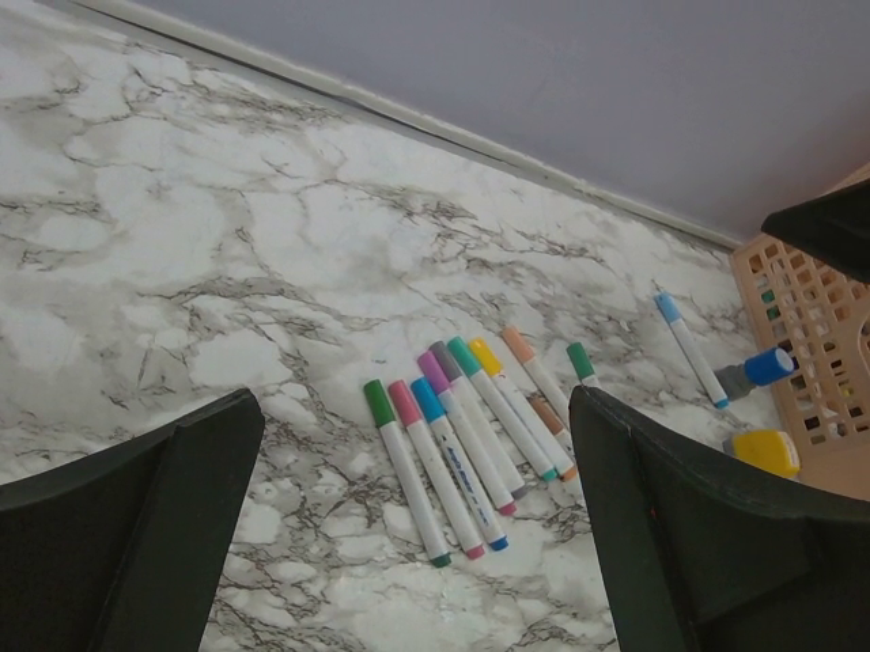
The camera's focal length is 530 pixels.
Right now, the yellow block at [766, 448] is 0.41 meters from the gripper tips.
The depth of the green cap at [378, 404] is 0.34 meters.
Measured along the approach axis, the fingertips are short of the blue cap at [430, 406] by 0.11 meters.
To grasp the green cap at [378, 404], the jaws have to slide left.
